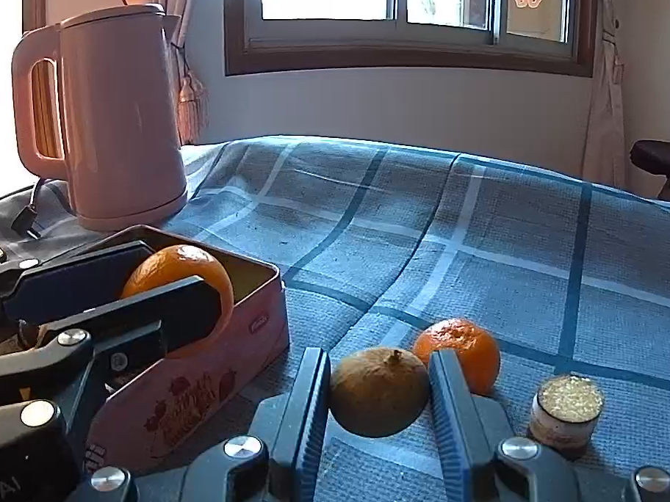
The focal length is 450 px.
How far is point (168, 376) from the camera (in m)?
0.181
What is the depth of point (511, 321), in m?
0.291
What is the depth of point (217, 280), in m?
0.136
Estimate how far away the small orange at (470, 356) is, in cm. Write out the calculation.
Physical size ≈ 4.4 cm
Opposite edges: (425, 330), (498, 372)
Size in the image = √((498 - 425)² + (372 - 330)²) = 84 px
Depth = focal length · physical size / size in the image = 450 · 4.4 / 84 = 23.6 cm
